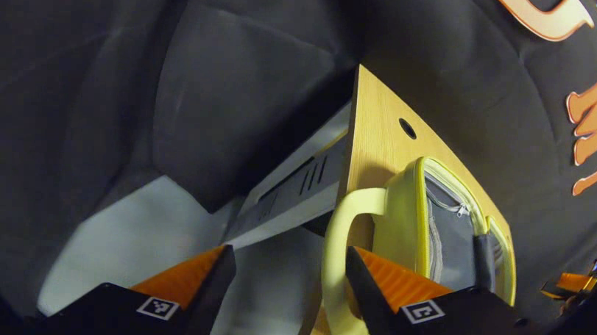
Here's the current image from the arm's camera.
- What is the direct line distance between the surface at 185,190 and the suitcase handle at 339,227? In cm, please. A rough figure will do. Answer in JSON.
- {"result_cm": 75}
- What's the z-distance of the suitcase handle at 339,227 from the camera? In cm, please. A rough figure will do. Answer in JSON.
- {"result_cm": 15}
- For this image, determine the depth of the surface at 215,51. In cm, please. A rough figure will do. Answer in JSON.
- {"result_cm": 41}
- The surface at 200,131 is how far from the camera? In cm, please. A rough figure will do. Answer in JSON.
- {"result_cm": 56}
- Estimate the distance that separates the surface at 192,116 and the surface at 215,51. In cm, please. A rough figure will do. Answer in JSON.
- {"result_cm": 19}
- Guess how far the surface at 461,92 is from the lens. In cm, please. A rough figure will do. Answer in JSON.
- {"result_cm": 45}
